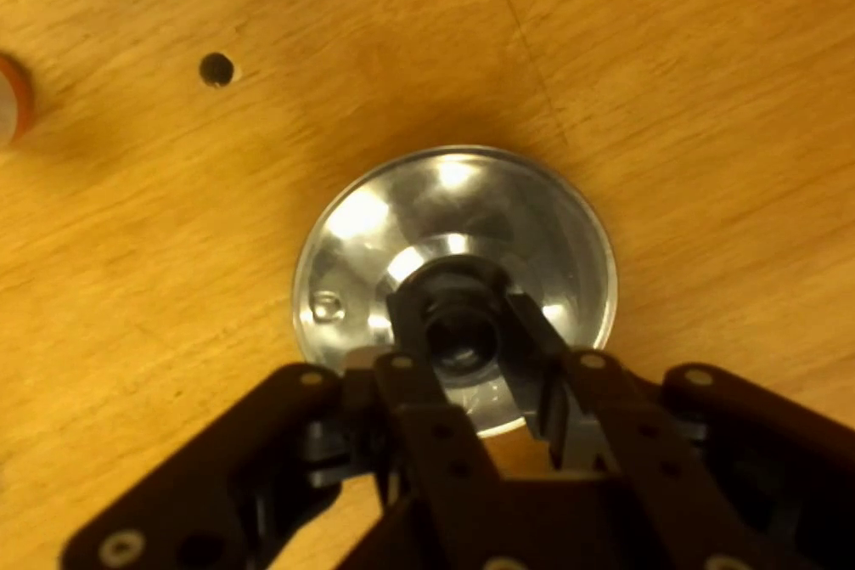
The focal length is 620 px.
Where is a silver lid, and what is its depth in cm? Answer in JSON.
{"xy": [461, 199], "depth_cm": 17.2}
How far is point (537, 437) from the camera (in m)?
0.145
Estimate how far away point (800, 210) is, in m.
0.193
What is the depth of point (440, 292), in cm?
17.0
